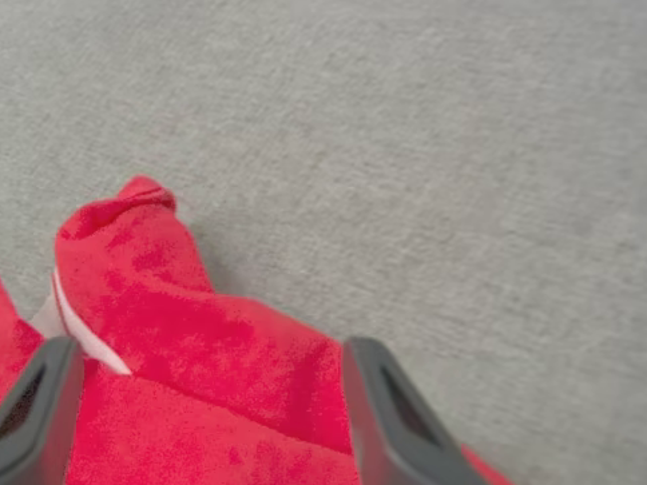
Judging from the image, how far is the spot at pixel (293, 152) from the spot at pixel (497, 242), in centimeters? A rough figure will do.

8

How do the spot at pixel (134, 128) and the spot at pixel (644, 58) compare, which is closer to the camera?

spot at pixel (644, 58)

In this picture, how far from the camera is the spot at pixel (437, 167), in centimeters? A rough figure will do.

22

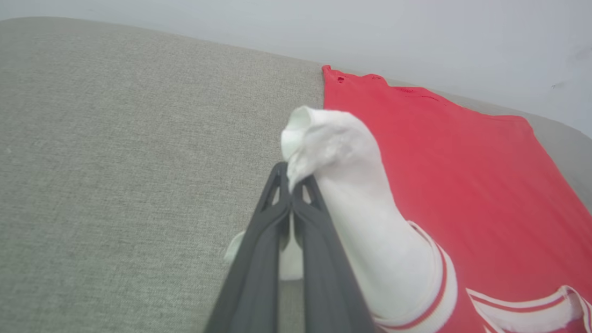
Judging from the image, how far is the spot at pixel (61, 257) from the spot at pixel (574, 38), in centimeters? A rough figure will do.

94

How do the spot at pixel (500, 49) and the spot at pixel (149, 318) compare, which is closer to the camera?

spot at pixel (149, 318)

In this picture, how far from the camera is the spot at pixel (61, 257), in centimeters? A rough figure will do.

16

